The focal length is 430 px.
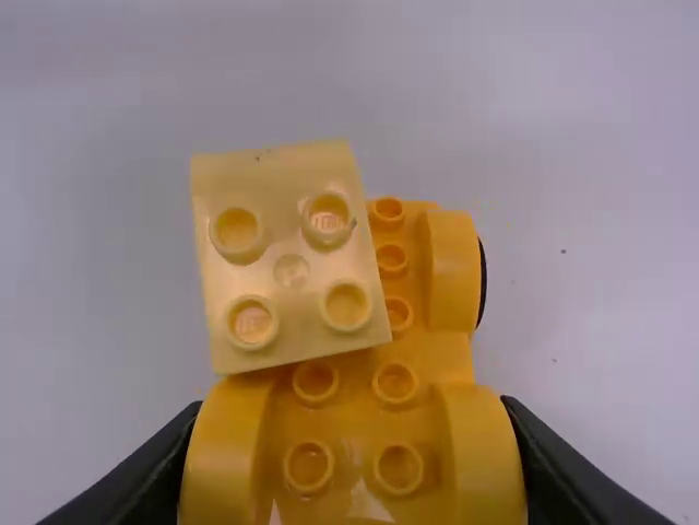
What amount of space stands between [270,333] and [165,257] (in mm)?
72

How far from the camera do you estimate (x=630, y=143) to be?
0.16m

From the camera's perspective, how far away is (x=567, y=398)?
0.349 ft

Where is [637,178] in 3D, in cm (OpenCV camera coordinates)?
(10.3, -3.2, 15.2)

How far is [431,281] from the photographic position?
0.10 m

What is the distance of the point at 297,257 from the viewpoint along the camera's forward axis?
0.265 feet

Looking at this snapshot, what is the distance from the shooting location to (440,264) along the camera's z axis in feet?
0.32

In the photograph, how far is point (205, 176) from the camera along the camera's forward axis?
0.08 meters

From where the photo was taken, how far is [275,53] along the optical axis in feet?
0.64

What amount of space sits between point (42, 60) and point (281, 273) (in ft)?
0.62

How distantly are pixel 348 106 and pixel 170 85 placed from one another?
0.08 meters

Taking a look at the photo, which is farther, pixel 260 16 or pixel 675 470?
pixel 260 16

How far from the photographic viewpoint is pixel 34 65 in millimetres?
187

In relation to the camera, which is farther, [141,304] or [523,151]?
[523,151]

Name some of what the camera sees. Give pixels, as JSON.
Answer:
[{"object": "black wheel", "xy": [483, 284]}]

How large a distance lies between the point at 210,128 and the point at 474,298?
123mm

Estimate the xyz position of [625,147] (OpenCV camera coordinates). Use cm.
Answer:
(10.5, -4.6, 16.3)

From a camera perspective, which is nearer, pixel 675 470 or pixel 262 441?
pixel 262 441
